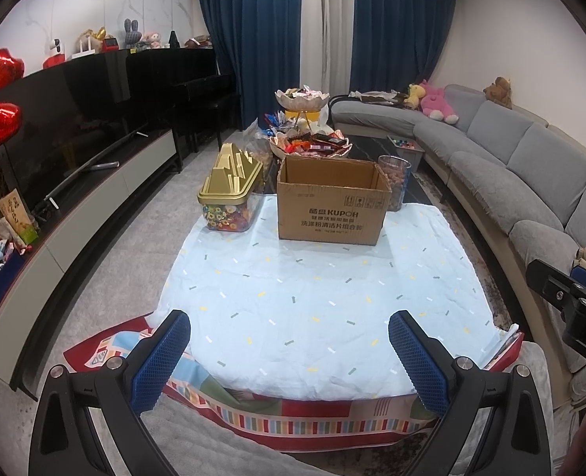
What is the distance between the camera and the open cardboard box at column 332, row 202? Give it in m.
0.480 m.
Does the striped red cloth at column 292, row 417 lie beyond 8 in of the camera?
Yes.
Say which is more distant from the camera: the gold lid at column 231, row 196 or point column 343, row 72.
Point column 343, row 72.
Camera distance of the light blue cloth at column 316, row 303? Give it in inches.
17.0 in.
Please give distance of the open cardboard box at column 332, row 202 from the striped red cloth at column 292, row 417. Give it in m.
0.429 m.
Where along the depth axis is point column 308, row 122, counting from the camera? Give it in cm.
107.7 cm.
